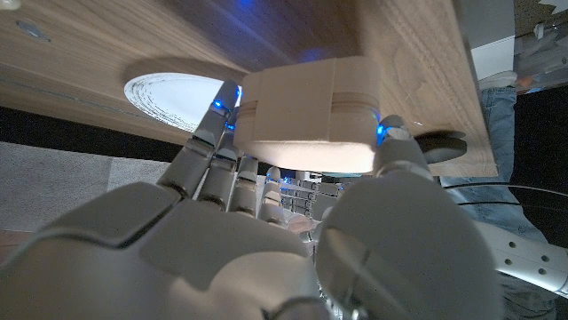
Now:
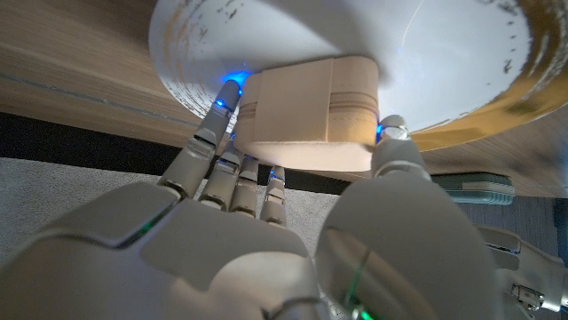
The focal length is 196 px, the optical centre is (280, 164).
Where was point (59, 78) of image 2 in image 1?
[46, 84]
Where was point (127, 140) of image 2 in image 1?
[80, 126]
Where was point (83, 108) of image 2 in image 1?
[51, 100]
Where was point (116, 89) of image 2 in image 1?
[89, 93]
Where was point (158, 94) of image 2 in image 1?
[119, 98]
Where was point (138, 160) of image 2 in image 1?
[92, 143]
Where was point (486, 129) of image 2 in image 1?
hidden
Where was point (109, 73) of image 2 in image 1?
[88, 86]
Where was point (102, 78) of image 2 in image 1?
[81, 87]
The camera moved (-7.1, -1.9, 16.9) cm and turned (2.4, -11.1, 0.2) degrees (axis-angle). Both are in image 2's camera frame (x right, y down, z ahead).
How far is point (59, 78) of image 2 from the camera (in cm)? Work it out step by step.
Same point in image 1: (46, 84)
Lens distortion: small, but non-square pixels can throw off triangulation
Depth ≈ 19.3 cm
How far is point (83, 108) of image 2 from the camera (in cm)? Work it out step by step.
Same point in image 1: (51, 100)
Lens distortion: small
With the camera's turn undone = (51, 100) rotated by (-2.4, 11.1, -0.2) degrees = (127, 120)
Disparity in x = 127 − 83 = 44 px
Pixels from centre = 127 − 280 = -153 px
Depth = (focal length × move right − pixels from centre × move ahead) / disparity = (196 × (-7.1) − (-153) × 16.9) / 44 = (-1391.6 − (-2585.7)) / 44 = 1194.1 / 44 = 27.1 cm
